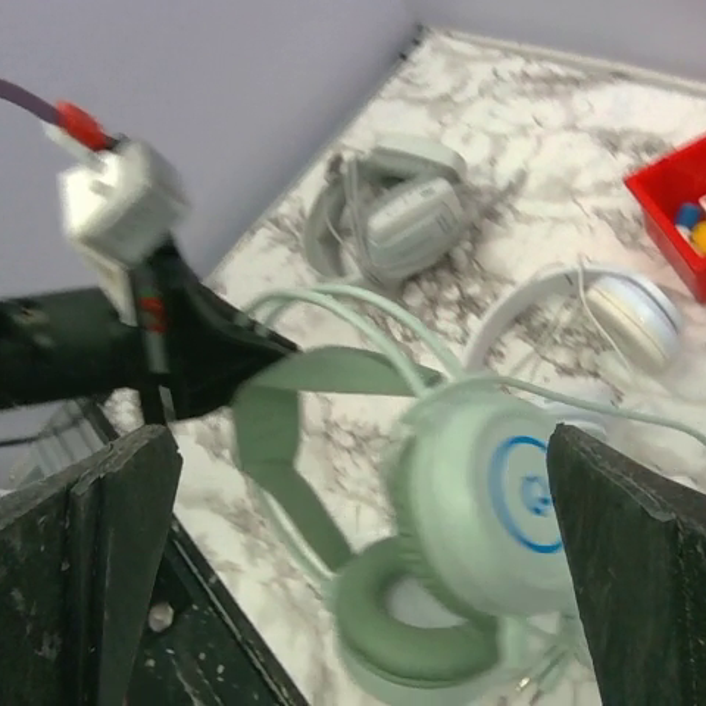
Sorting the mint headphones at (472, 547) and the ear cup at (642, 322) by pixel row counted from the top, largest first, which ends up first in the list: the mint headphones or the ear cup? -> the mint headphones
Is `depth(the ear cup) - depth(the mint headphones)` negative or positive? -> positive
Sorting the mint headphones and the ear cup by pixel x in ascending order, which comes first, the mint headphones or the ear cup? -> the mint headphones
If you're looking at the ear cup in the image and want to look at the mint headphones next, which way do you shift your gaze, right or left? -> left
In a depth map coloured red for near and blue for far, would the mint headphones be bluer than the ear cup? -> no
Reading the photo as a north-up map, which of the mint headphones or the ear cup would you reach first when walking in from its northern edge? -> the ear cup
